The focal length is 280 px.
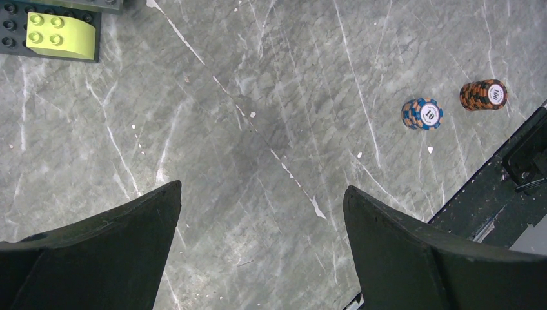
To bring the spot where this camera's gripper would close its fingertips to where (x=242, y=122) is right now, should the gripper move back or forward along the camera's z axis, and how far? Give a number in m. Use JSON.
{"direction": "forward", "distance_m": 0.169}

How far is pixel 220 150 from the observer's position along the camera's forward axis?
1.024 ft

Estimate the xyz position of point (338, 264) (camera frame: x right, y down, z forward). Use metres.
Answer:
(0.081, 0.132, 0.342)

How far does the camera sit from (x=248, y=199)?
0.32 m

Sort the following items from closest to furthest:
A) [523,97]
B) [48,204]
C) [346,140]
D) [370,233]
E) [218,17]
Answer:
[370,233] → [48,204] → [218,17] → [346,140] → [523,97]

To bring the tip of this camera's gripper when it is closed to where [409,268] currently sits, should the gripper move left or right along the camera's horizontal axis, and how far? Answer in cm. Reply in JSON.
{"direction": "right", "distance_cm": 4.4}

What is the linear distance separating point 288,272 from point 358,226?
231 mm

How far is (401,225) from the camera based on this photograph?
3.56 inches

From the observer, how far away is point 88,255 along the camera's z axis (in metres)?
0.07

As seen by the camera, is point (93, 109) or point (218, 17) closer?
point (93, 109)

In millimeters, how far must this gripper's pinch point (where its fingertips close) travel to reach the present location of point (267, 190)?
175

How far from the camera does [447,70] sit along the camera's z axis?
0.38 m

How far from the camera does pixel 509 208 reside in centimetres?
39.7

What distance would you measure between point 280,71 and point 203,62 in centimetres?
8.8

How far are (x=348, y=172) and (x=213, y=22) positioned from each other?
236mm

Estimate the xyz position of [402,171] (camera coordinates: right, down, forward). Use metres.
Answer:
(0.170, 0.019, 0.364)

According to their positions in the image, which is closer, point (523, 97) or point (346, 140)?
point (346, 140)

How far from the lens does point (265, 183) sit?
1.059 feet

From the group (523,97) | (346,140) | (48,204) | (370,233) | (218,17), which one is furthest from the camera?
(523,97)

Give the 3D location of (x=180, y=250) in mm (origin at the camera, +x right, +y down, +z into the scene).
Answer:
(-100, 101, 301)

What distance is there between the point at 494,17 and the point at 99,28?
521 mm

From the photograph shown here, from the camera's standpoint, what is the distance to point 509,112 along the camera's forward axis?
0.41 metres

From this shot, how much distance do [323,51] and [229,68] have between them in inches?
4.64

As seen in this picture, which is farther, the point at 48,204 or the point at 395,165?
the point at 395,165

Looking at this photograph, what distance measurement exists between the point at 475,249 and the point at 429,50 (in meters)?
0.39

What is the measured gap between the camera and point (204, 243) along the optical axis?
30.7 cm

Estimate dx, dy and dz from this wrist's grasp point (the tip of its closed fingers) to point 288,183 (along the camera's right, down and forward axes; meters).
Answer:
(0.025, 0.014, 0.180)
